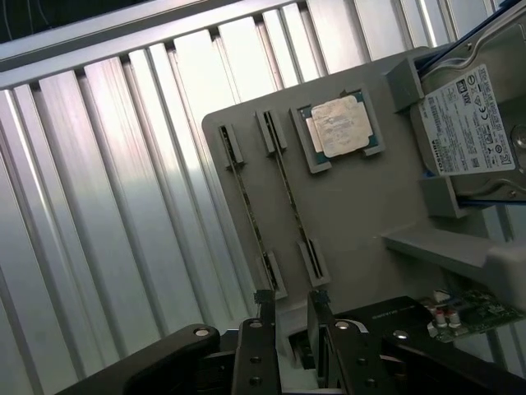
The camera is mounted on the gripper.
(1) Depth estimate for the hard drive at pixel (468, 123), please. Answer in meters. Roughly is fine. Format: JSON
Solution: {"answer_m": 0.20}
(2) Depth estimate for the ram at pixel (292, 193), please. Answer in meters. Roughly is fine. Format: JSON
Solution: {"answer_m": 0.26}
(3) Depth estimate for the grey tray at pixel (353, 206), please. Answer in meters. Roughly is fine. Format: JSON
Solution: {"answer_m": 0.27}
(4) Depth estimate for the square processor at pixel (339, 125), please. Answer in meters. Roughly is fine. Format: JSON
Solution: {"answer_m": 0.26}
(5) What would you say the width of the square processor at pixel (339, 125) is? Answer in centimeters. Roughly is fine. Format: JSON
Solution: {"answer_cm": 4}
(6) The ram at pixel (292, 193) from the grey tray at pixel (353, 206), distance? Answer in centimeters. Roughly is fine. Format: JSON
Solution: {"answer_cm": 6}
